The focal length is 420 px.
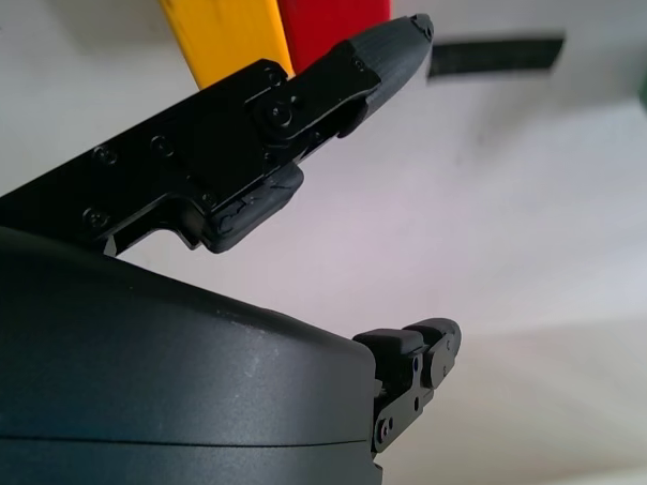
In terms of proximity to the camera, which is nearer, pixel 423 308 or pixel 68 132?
pixel 68 132

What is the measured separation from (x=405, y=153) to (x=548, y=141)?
0.12m

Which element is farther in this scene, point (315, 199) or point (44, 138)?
point (315, 199)

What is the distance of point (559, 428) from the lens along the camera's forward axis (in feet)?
2.19

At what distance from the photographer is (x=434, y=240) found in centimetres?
42.8

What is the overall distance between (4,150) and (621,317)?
781 mm

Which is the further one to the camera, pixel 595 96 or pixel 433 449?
pixel 433 449

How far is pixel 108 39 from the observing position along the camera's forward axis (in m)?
0.23

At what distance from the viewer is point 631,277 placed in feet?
1.72

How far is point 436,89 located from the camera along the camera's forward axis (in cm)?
27.7

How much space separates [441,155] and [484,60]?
8.5 centimetres

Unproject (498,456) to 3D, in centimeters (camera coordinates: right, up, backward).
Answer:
(28.1, -34.4, -65.7)

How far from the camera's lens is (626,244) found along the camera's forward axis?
0.45m

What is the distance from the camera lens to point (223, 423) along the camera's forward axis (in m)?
0.06

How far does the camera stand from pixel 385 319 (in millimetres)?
569

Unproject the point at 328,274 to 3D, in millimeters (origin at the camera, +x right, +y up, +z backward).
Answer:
(6, -35, -466)

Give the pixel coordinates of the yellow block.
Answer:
(219, 25)

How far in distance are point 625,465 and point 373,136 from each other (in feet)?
2.25
